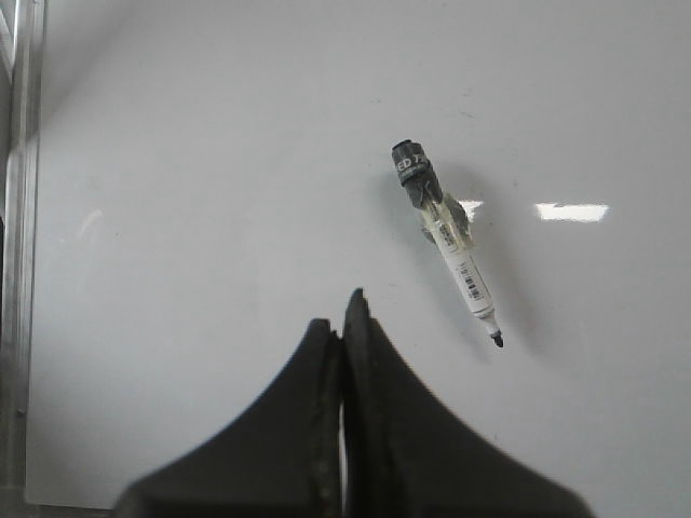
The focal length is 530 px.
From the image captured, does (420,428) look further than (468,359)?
No

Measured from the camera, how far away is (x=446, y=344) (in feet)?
1.128

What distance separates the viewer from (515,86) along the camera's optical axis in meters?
0.350

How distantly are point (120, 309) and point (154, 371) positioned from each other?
48 mm

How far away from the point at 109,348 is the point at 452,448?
338 millimetres

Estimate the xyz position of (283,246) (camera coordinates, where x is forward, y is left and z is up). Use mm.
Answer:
(355, 42, -8)

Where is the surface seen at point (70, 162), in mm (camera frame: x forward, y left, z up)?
(369, 190, 50)

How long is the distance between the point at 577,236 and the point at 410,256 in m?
0.106

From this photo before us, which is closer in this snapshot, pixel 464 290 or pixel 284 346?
pixel 464 290

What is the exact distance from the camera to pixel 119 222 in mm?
364

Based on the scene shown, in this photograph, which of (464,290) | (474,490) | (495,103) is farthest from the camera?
(495,103)

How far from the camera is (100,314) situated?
0.360 meters

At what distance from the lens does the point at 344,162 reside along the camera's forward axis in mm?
355

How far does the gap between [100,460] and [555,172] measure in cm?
35.4

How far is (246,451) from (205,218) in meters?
0.306

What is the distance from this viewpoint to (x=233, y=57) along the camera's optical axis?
366 millimetres

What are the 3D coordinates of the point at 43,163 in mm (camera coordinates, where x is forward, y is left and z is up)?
(370, 210, 50)

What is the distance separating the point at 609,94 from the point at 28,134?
1.283 feet

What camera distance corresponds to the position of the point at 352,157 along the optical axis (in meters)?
0.355

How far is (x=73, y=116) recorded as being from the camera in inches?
14.60

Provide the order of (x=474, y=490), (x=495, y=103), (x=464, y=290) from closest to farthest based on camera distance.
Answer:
(x=474, y=490) < (x=464, y=290) < (x=495, y=103)

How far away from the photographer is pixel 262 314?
0.353 meters
